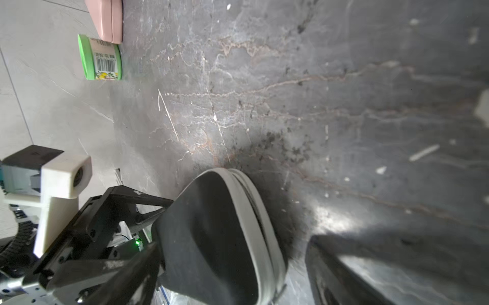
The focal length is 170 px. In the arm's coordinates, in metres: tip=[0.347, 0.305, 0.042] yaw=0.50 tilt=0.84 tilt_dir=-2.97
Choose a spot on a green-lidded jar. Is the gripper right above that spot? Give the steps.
Green-lidded jar: pixel (99, 52)
Spot straight below the gripper: (240, 247)
Offset right in the image ≈ -0.326 m
Offset up in the image ≈ 0.160 m
Image right, in the arm's axes = (cos(yaw), sin(yaw)) = (cos(0.50), sin(0.50)) = (0.878, 0.479)
Image up, in the arm's axes = (-sin(yaw), cos(yaw)) = (-0.479, 0.878)
Move = offset right * image right + offset up * image up = -0.326 * (0.878, 0.479) + 0.160 * (-0.479, 0.878) = (-0.363, -0.016) m
Goal = tip + move = (0.347, 0.305) + (-0.363, -0.016) = (-0.016, 0.289) m
Distance to move = sqrt((-0.363)^2 + (-0.016)^2) = 0.363 m
Lined up (within 0.02 m)? 0.363 >= 0.02, so no
